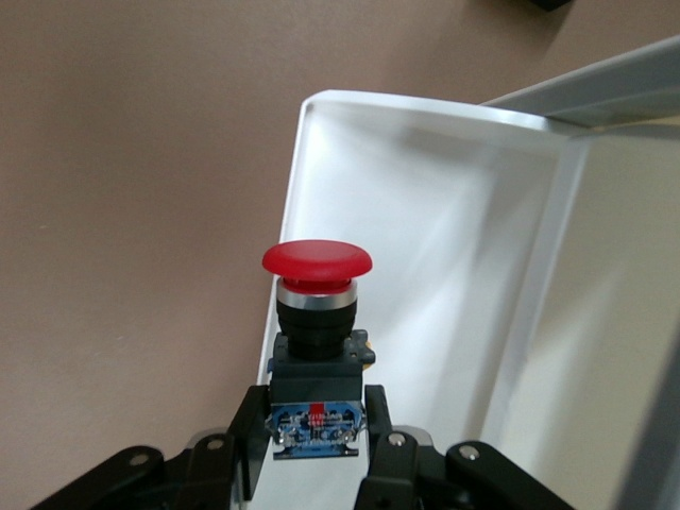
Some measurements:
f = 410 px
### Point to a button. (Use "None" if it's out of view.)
column 316, row 318

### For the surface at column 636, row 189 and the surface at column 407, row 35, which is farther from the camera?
the surface at column 407, row 35

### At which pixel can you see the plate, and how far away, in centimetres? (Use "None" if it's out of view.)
None

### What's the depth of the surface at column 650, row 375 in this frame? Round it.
16 cm

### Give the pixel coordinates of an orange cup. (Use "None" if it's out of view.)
None

